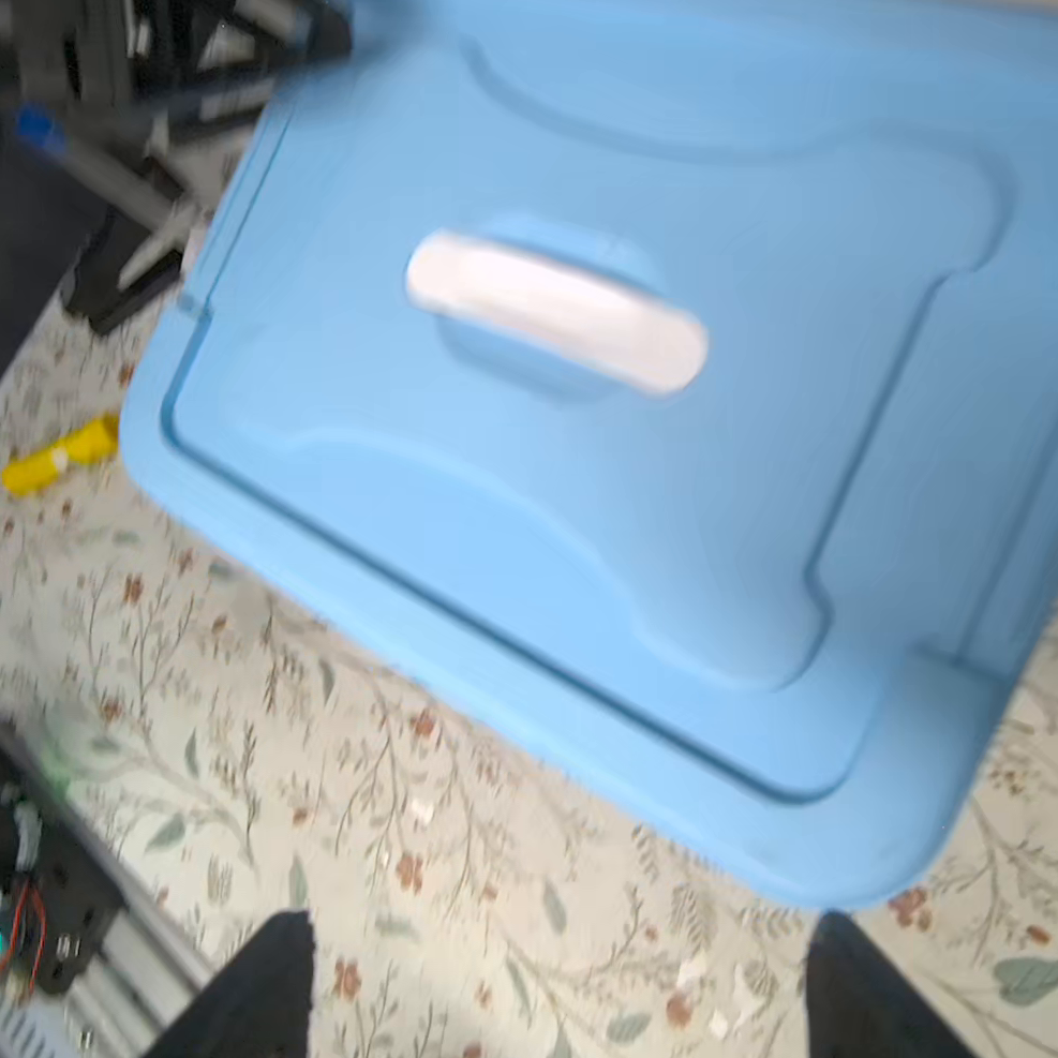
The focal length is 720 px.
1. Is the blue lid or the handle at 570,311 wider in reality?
The blue lid.
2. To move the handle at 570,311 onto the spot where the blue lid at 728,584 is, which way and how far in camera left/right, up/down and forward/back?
Right: 0.044 meters, then down: 0.080 meters, then back: 0.027 meters.
